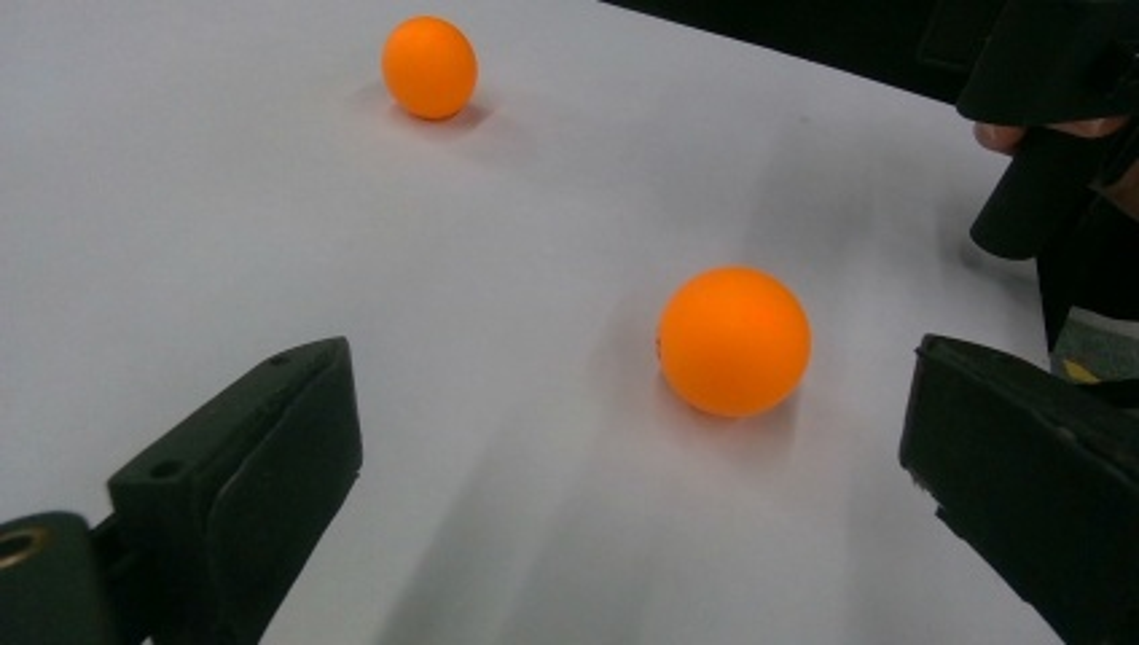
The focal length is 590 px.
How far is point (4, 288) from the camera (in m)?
0.164
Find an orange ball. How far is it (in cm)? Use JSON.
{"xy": [734, 342], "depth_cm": 14.1}
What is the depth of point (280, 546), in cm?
7.0
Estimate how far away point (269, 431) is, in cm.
6.7
